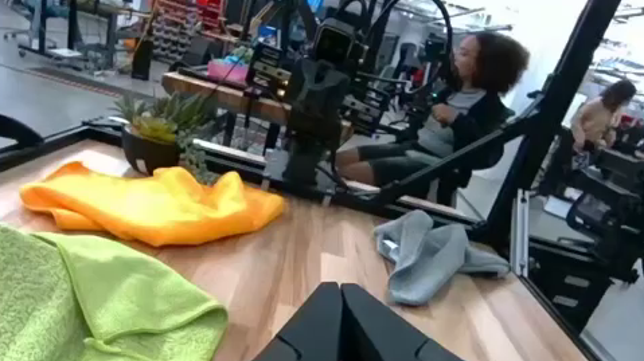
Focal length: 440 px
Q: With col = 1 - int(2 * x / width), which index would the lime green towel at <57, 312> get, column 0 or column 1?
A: Column 1
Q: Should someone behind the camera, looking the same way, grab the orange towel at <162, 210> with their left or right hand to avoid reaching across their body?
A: Left
